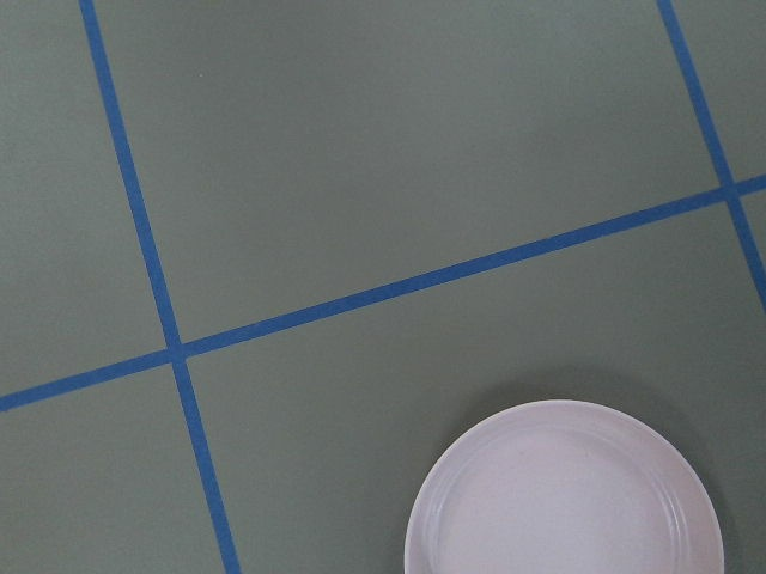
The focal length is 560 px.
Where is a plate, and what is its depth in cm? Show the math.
Location: (559, 487)
Endpoints: (421, 487), (703, 487)
Size in pixels = 703 - 421 = 282 px
Real size ≈ 17.7 cm
Depth = focal length * real size / size in pixels = 560 * 17.7 / 282 = 35.1 cm
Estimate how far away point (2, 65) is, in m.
0.399
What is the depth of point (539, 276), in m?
0.382
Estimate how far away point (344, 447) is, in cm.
37.6
